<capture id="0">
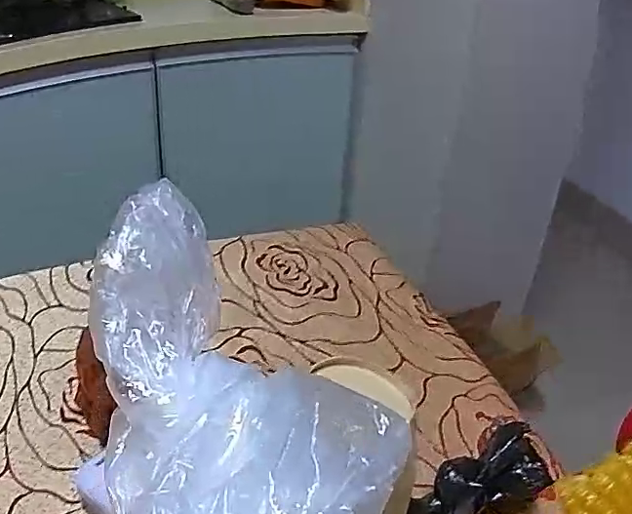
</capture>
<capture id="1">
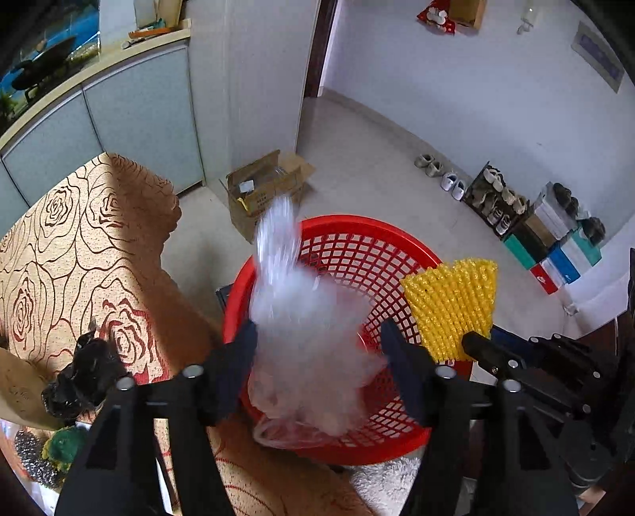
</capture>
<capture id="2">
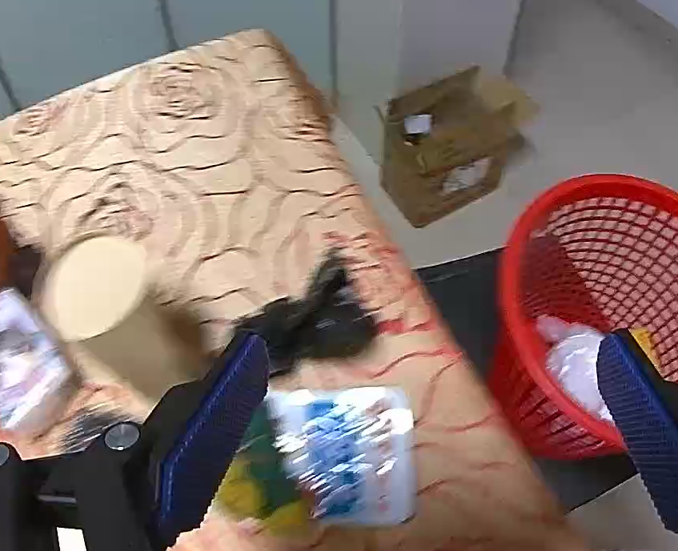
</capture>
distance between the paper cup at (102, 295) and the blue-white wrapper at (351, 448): 13.0cm
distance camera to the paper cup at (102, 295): 18.4cm
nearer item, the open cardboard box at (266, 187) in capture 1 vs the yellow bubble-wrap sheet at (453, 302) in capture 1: The yellow bubble-wrap sheet
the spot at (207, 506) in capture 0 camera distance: 9.4cm
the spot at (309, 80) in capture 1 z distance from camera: 163.9cm
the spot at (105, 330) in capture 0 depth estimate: 12.3cm
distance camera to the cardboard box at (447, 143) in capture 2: 93.8cm
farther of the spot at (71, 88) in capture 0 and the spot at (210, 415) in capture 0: The spot at (71, 88) in capture 0
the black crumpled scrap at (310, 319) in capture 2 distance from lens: 22.4cm
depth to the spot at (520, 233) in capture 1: 113.4cm
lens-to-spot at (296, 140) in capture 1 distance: 92.8cm
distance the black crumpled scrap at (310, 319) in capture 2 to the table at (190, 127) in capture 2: 20.3cm
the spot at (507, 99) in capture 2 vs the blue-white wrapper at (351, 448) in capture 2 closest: The blue-white wrapper at (351, 448) in capture 2
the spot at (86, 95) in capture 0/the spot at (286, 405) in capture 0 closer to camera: The spot at (286, 405) in capture 0
